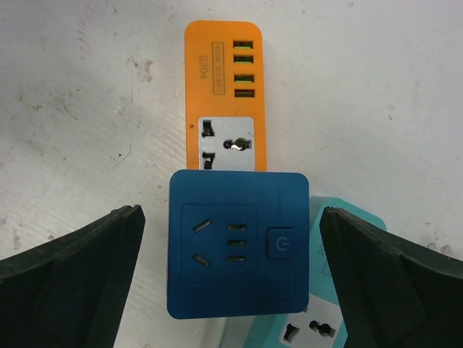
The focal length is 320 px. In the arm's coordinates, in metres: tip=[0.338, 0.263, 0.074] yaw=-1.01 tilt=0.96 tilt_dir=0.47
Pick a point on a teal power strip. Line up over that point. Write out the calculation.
Teal power strip: at (268, 328)
Spot straight below the gripper: (230, 212)
Gap right in the image ≈ 0.030 m
Gap up in the image ≈ -0.073 m
Image right, in the arm's axes = (cos(yaw), sin(yaw)) = (cos(-1.01), sin(-1.01)) = (0.532, -0.847)
Image up, in the arm's axes = (-sin(yaw), cos(yaw)) = (0.847, 0.532)
Move = gap right · image right + gap up · image up = 0.030 · (0.532, -0.847) + (-0.073) · (0.847, 0.532) = (-0.046, -0.064) m
Goal = tip + move = (0.338, 0.263) + (-0.046, -0.064) = (0.292, 0.199) m
Distance to move = √((-0.046)² + (-0.064)²) = 0.079 m
Lined up already (within 0.02 m)? 0.079 ≥ 0.02, so no
